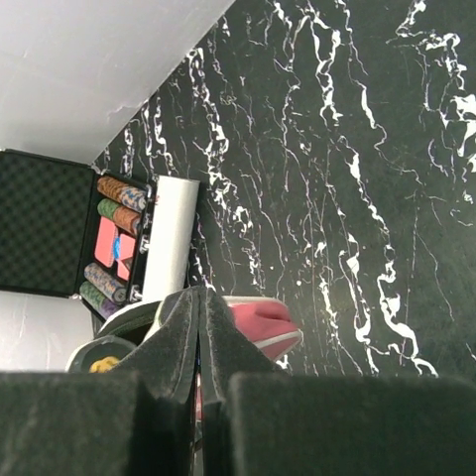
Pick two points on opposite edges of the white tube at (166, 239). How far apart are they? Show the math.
True span ≈ 6.7 cm
Opposite edges: (148, 237), (190, 243)
Span in pixels = sqrt((190 - 148)^2 + (243 - 237)^2) = 42 px
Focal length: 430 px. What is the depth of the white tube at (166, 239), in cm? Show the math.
Depth = focal length * true span / span in pixels = 430 * 6.7 / 42 = 68.6 cm
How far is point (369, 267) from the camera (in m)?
0.466
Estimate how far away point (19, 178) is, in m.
0.867
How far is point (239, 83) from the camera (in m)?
0.640
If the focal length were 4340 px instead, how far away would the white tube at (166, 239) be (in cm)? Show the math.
Depth = focal length * true span / span in pixels = 4340 * 6.7 / 42 = 692.3 cm
